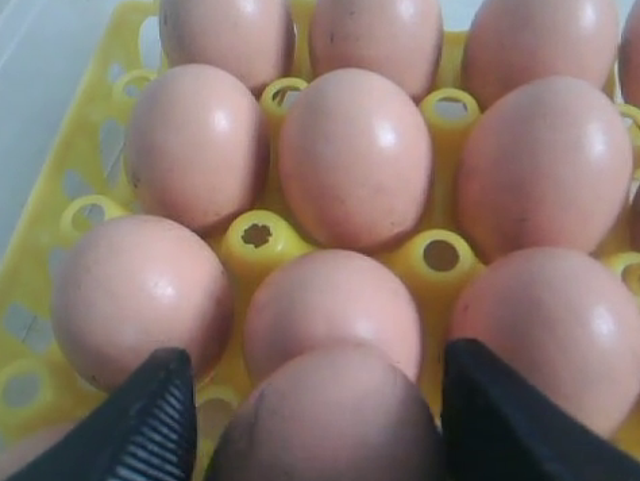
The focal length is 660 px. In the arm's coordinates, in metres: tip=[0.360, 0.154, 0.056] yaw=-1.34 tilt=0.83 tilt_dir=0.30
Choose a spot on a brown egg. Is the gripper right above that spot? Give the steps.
Brown egg: pixel (324, 462)
Where the gripper would land: (317, 395)
Gap right in the picture ≈ 0.002 m
Gap up in the picture ≈ -0.014 m
Picture right, in the arm's axes = (cos(yaw), sin(yaw)) = (cos(-1.34), sin(-1.34)) = (0.229, -0.973)
Picture up, in the arm's axes = (-sin(yaw), cos(yaw)) = (0.973, 0.229)
Move = gap right · picture right + gap up · picture up = 0.002 · (0.229, -0.973) + (-0.014) · (0.973, 0.229) = (-0.013, -0.005) m
Target = tip + move = (0.360, 0.154) + (-0.013, -0.005) = (0.347, 0.149) m
Length of the move = √((-0.013)² + (-0.005)²) = 0.014 m
Lined up (within 0.02 m)? 0.014 < 0.02, so yes
